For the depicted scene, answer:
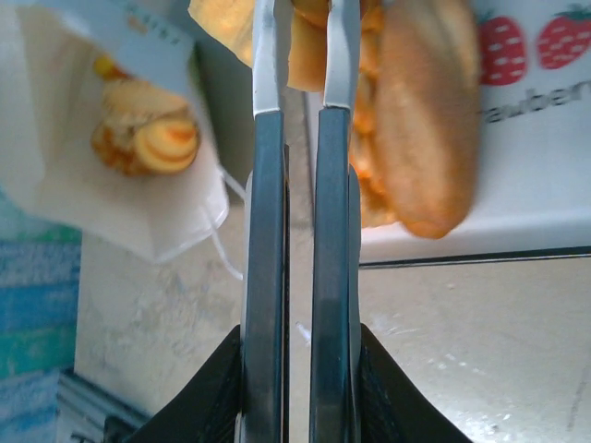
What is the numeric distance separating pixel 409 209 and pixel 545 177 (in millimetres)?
89

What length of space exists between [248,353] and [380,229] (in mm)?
245

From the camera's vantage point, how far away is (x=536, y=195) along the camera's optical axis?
23.9 centimetres

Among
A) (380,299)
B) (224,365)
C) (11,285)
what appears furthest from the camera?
(11,285)

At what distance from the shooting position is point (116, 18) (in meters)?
0.325

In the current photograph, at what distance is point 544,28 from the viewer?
24.3 centimetres

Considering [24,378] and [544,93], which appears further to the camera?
[24,378]

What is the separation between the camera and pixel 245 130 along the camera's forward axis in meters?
0.425

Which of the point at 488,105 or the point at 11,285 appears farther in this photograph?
the point at 11,285

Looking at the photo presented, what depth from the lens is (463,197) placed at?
0.238m

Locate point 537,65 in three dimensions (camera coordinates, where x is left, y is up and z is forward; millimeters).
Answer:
(-165, 105, 244)

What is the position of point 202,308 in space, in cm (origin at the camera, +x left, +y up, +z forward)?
(11.5, -11.1, 44.9)

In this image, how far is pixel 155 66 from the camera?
0.322 m

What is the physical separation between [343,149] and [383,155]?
0.603 ft

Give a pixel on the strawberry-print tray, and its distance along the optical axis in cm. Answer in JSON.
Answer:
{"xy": [526, 166], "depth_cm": 24.4}

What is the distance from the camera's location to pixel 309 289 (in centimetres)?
35.1

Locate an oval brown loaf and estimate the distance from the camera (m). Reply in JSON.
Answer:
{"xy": [428, 120], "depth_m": 0.234}

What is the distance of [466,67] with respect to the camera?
236mm

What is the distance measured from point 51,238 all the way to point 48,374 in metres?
0.262
